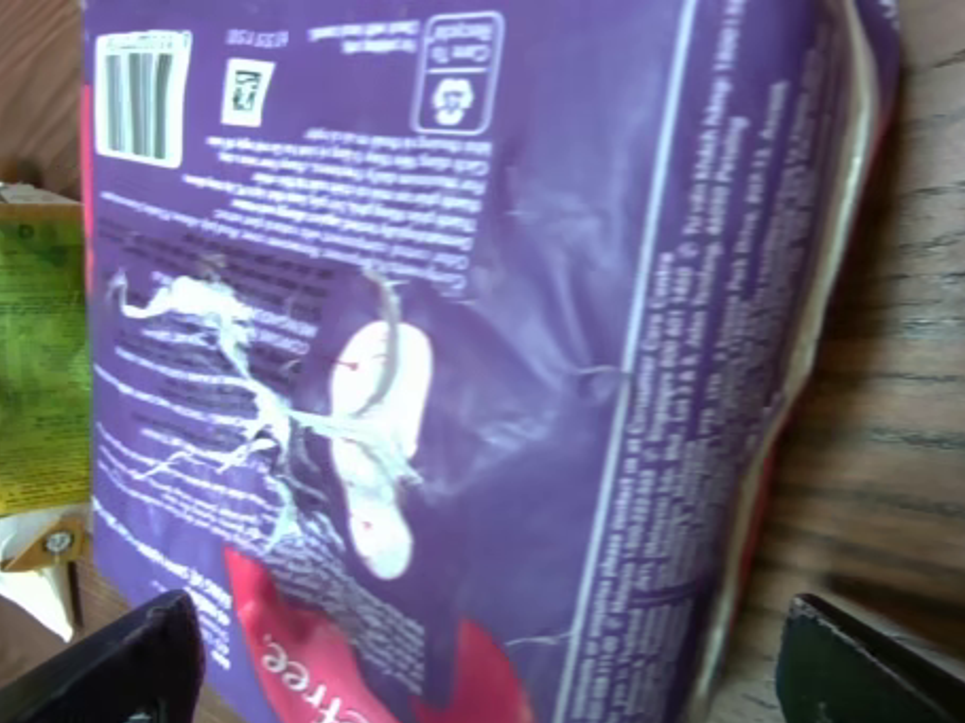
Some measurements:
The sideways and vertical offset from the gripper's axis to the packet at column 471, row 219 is 1 millimeter left and 57 millimeters up.
